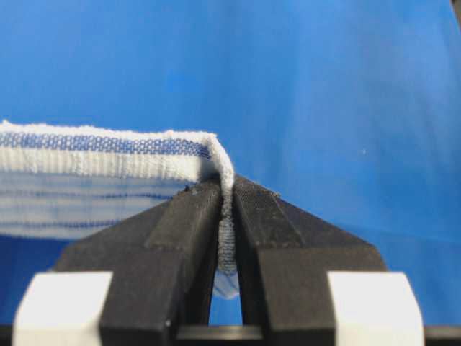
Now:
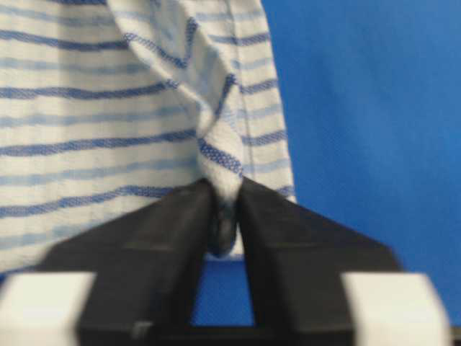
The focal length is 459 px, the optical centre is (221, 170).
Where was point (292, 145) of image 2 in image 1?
out of view
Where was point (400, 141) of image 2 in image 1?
out of view
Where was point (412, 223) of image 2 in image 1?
out of view
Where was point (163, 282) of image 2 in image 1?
on the gripper
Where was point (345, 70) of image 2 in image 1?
out of view
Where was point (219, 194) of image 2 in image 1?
moved
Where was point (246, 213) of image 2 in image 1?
on the gripper
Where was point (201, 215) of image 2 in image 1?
on the gripper
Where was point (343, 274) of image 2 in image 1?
on the gripper
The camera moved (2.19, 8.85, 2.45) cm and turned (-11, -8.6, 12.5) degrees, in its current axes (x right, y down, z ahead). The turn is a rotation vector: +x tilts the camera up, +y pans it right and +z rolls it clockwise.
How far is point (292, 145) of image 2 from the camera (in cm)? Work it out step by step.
Match in image 1: out of view, so can't triangulate
Depth ≈ 21.1 cm
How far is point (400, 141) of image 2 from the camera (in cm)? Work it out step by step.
Match in image 1: out of view, so can't triangulate
Depth ≈ 21.9 cm
